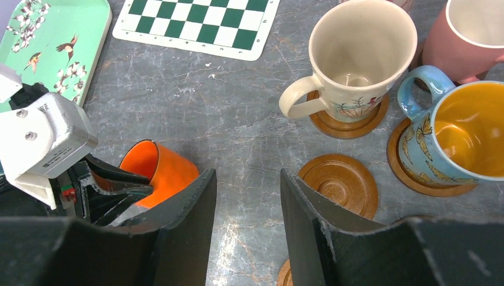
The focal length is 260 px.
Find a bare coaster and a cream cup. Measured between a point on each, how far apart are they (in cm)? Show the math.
Bare coaster: at (339, 185), depth: about 34.3 cm
Cream cup: at (356, 53), depth: about 31.2 cm
Difference across the image: about 16.6 cm
Depth difference = 34.3 - 31.2 = 3.1 cm
Total distance = sqrt(difference across the image^2 + depth difference^2) = sqrt(16.6^2 + 3.1^2) = 16.9 cm
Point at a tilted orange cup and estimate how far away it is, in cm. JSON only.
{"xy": [160, 170], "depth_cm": 31.4}
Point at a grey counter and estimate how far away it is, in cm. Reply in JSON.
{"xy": [238, 119], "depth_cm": 41.2}
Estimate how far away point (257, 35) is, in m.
0.43
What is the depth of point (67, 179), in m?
0.19
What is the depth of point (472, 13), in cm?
27.4
